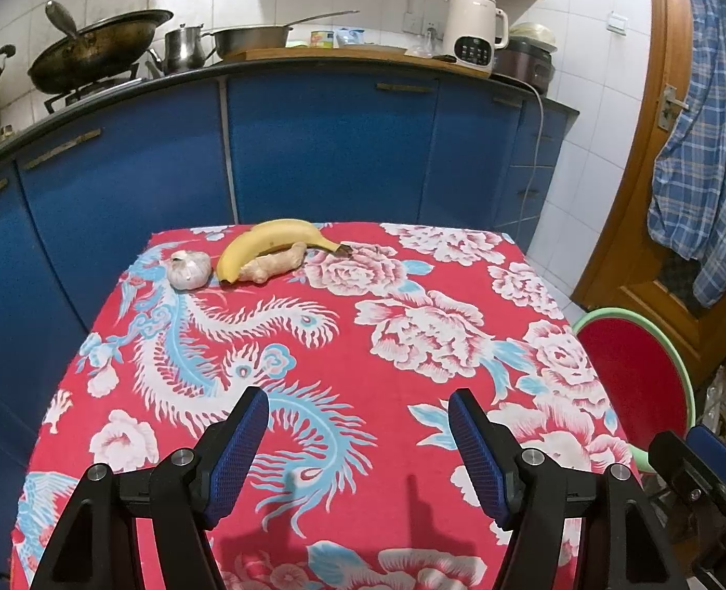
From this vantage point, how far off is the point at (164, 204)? Approx. 0.466 metres.
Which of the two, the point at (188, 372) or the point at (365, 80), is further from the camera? The point at (365, 80).
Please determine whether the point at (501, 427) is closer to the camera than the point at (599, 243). Yes.
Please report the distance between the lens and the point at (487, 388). Approx. 0.256 metres.
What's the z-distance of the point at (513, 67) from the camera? Approx. 0.882 metres.
